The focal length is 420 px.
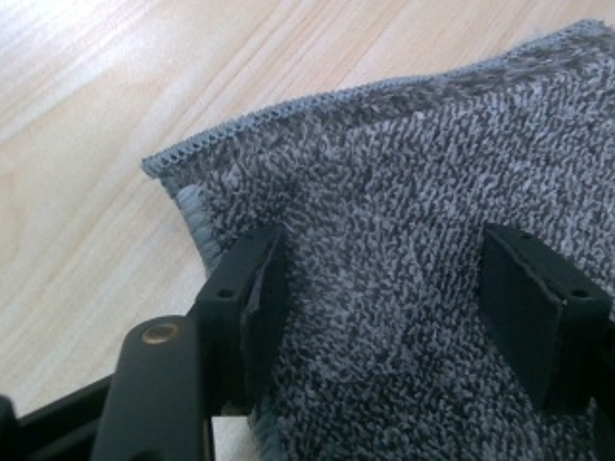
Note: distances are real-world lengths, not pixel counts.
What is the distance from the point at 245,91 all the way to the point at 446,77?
6.9cm

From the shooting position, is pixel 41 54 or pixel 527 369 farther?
pixel 41 54

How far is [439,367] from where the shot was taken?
93mm

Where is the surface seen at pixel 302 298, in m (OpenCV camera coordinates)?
(-0.001, 0.016, 0.100)

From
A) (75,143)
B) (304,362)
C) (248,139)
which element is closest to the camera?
(304,362)

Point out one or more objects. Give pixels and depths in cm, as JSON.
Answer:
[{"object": "grey towel", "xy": [475, 162], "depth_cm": 11.5}]

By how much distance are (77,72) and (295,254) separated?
0.358ft

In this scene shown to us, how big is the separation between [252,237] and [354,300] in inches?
1.11

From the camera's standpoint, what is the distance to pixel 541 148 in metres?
0.117

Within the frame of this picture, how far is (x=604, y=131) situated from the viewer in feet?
0.392

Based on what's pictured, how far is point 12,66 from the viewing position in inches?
6.05

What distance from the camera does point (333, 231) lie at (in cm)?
10.7

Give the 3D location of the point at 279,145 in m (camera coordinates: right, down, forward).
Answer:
(-0.008, -0.024, 0.118)

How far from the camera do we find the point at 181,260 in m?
0.124

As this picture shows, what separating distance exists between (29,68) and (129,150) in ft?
0.168

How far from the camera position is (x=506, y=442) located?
0.088m

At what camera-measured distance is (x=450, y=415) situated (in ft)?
0.294

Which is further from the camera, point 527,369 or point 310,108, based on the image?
point 310,108
